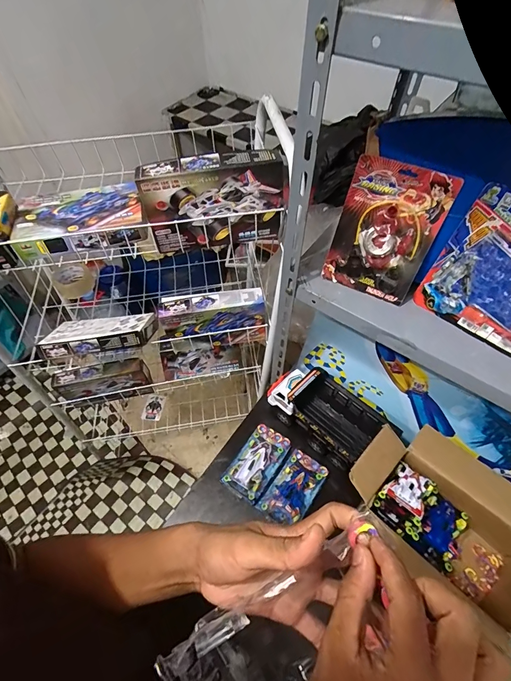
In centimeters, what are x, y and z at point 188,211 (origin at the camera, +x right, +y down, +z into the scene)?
(-11.3, -21.8, 57.2)

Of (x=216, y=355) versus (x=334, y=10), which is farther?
(x=216, y=355)

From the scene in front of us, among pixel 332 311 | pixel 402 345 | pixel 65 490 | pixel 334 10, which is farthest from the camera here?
pixel 65 490

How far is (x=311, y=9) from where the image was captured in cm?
32.7

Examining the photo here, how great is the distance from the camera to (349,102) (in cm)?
128.7

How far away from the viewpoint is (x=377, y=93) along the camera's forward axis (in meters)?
1.282

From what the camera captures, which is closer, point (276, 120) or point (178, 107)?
point (276, 120)

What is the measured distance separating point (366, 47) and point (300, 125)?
10.1 centimetres

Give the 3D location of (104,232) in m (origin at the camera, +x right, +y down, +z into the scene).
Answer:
(-0.270, -0.193, 0.604)

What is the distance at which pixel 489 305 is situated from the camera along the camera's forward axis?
508 millimetres

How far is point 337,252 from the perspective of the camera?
1.961 feet

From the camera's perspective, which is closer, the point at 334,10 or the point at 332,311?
the point at 334,10

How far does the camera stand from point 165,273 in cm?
103.9

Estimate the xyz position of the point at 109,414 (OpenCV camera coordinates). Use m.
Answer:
(-0.721, 0.363, 1.666)

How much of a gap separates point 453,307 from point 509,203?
0.547 ft

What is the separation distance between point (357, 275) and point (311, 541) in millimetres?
464

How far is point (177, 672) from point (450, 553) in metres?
0.608

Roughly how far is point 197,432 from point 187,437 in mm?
59

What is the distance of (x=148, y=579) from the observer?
0.309 meters

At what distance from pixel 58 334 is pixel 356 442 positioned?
2.475 feet

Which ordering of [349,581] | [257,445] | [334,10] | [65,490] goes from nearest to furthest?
1. [349,581]
2. [334,10]
3. [257,445]
4. [65,490]

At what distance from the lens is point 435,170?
18.90 inches

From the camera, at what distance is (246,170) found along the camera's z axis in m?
0.530
